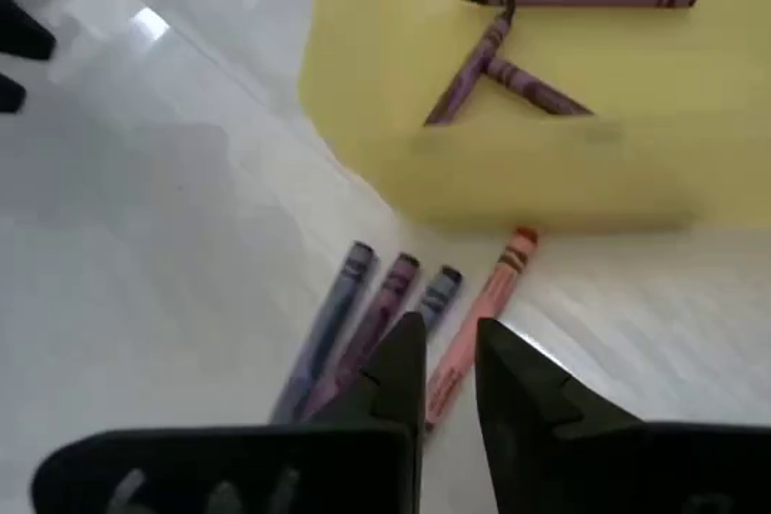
Gripper stays still; the blue crayon near <350, 283> moves. Left or right in the image to align?
Answer:
right
Between the purple crayon near <509, 76> and the yellow tray near <727, 90>, which object is the closer one to the gripper's fingertips?
Answer:
the purple crayon
With the purple crayon near <509, 76> as the reference, is the blue crayon near <350, 283> down or up on screen?
Answer:
down
Starting at the purple crayon near <509, 76> in the picture, would you move down or up to reach the red crayon near <454, 364>?
Answer:
down
What horizontal direction, left or right, takes the yellow tray near <727, 90> to the red crayon near <454, 364> in this picture?
Answer:
left
